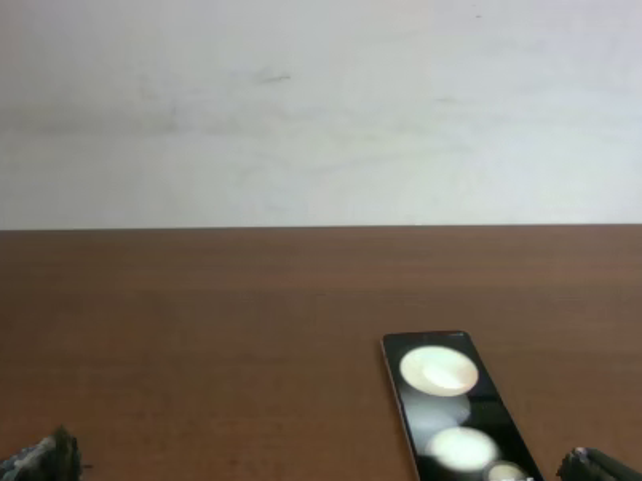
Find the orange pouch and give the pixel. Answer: Not in this picture.
The phone at (463, 422) is on the left or the right of the end effector? Answer: Right.
